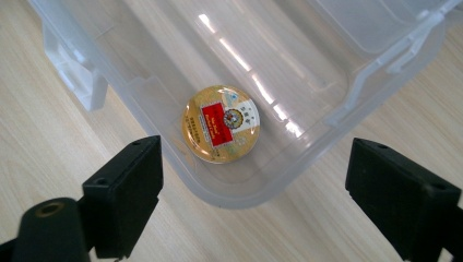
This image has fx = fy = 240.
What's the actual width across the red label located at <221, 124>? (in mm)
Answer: 15 mm wide.
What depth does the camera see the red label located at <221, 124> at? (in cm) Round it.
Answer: It's about 21 cm away.
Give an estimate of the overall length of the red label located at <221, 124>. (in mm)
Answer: I'd say 36 mm.
